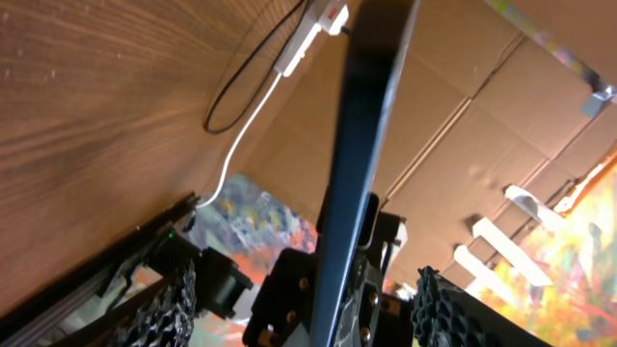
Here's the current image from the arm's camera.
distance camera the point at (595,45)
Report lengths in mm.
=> 808 mm.
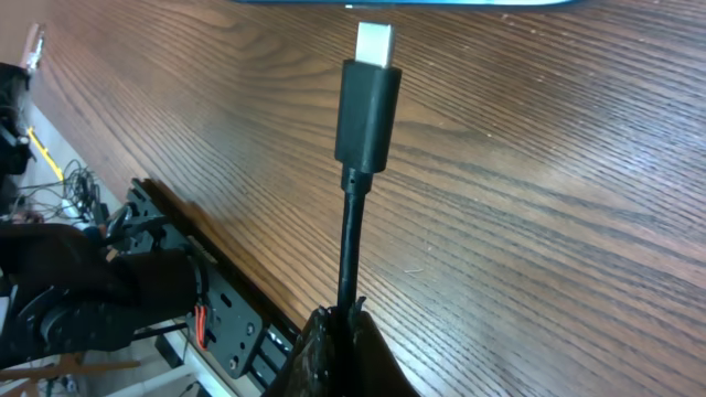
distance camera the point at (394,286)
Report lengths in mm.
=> 258 mm.
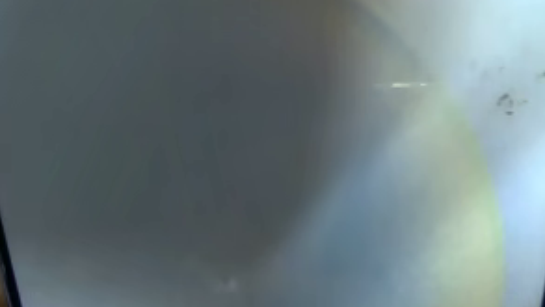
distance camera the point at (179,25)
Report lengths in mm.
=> 71 mm.
